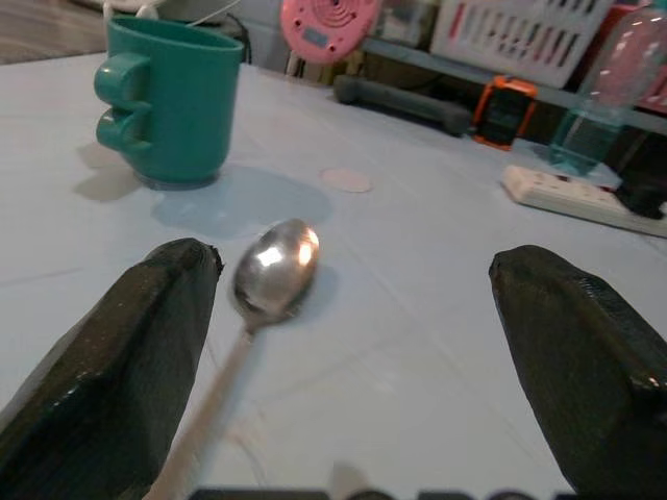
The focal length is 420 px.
[request] Compared with the spot at pixel (618, 108), is the spot at pixel (228, 175) farther from the camera? Reply YES or NO.
[reply] NO.
[request] Which is nearer to the camera, would you say: the spot at pixel (29, 196) or the spot at pixel (462, 365)? Answer in a sentence.
[reply] The nearer to the camera, of the spot at pixel (29, 196) and the spot at pixel (462, 365), is the spot at pixel (462, 365).
[request] The spot at pixel (273, 161) or the spot at pixel (32, 55), which one's closer? Answer in a sentence.
[reply] Between the spot at pixel (32, 55) and the spot at pixel (273, 161), the lens is nearest to the spot at pixel (273, 161).
[request] How far does the camera sit from the spot at pixel (107, 352) in centimeters? Answer in a sentence.
[reply] The distance between the lens and the spot at pixel (107, 352) is 5.8 centimeters.
[request] Can you measure the spot at pixel (618, 108) to the spot at pixel (29, 196) in centimeters? Answer in a sentence.
[reply] Going straight from the spot at pixel (618, 108) to the spot at pixel (29, 196) covers 62.9 centimeters.
[request] Determine the distance from the spot at pixel (462, 365) to the spot at pixel (107, 352). (in centimeters) Answer in a sentence.
[reply] Measured in 3D, the distance from the spot at pixel (462, 365) to the spot at pixel (107, 352) is 18.5 centimeters.
[request] So how far is the spot at pixel (273, 161) from the spot at pixel (32, 55) in centimeters? Answer in a sentence.
[reply] The straight-line distance between the spot at pixel (273, 161) and the spot at pixel (32, 55) is 34.2 centimeters.
